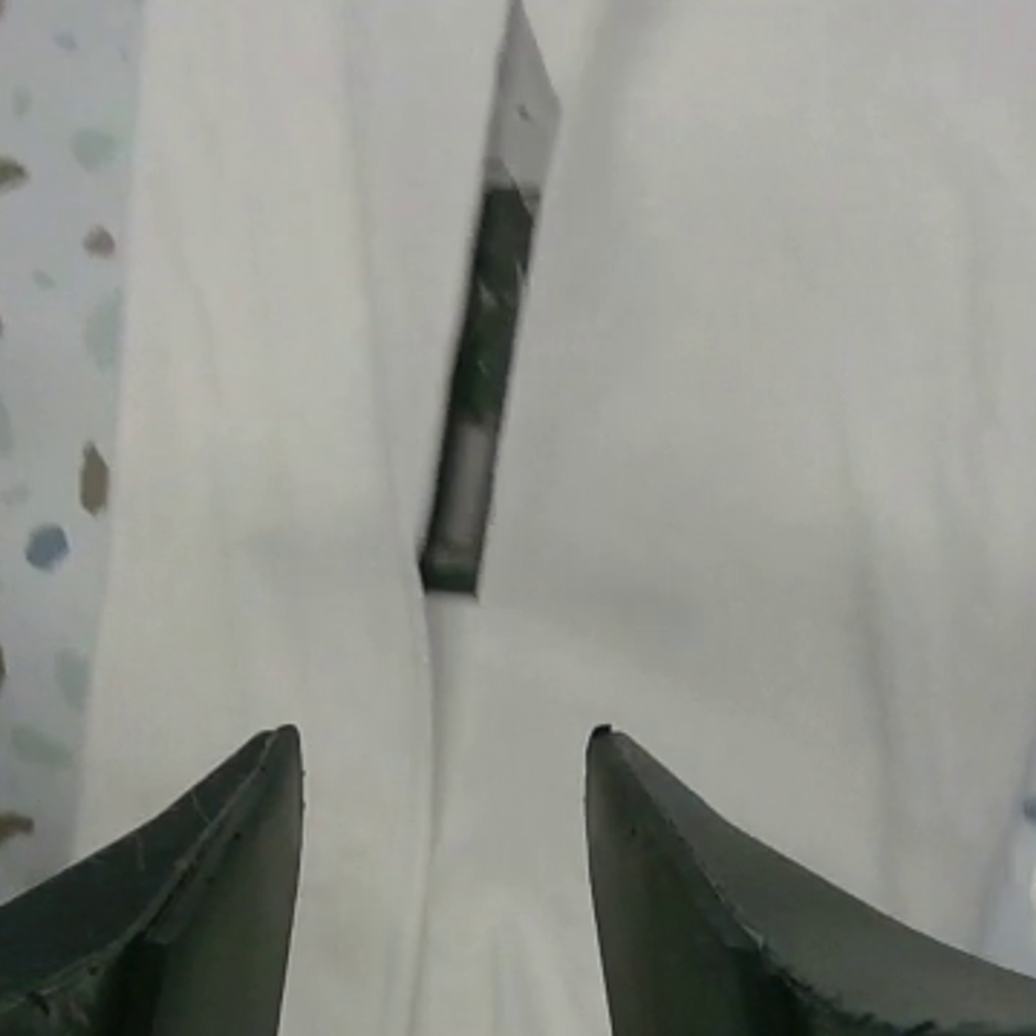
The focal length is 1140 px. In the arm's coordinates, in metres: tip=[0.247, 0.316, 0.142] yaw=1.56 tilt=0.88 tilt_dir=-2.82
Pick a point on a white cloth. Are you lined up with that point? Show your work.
White cloth: at (867, 157)
Spot straight below the gripper: (642, 668)
Error right in the picture ≈ 0.049 m
Error up in the picture ≈ 0.110 m
Picture right, in the arm's axes = (cos(yaw), sin(yaw)) = (cos(1.56), sin(1.56)) = (0.011, 1.000)
Picture up, in the arm's axes = (-sin(yaw), cos(yaw)) = (-1.000, 0.011)
Move = error right * picture right + error up * picture up = 0.049 * (0.011, 1.000) + 0.110 * (-1.000, 0.011) = (-0.109, 0.050) m
Target = tip + move = (0.247, 0.316) + (-0.109, 0.050) = (0.138, 0.366) m
Distance to move = sqrt((-0.109)^2 + 0.050^2) = 0.120 m
Lined up (within 0.02 m)? 0.120 >= 0.02, so no
